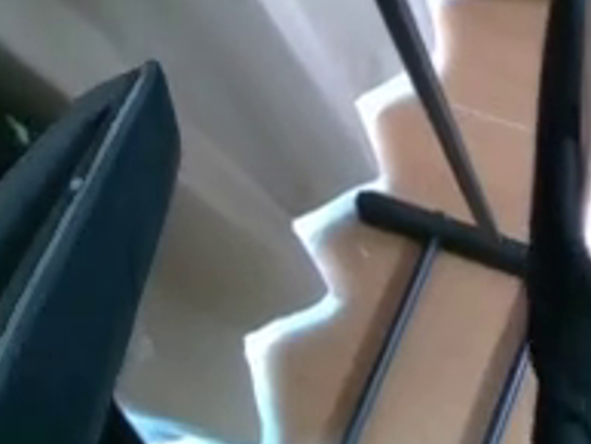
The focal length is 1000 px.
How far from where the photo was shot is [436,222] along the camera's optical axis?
1291 millimetres

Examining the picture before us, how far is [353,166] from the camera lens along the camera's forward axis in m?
1.28

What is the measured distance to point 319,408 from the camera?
128.6cm

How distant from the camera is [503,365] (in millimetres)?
1227

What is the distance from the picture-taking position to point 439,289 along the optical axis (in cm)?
128.6

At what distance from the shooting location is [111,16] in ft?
2.69

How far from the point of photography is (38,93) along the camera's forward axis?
70.4 cm

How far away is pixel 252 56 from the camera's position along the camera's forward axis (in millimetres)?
981

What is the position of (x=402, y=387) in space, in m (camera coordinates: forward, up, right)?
(1.261, -0.204, 0.137)

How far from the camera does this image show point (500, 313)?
1248 millimetres
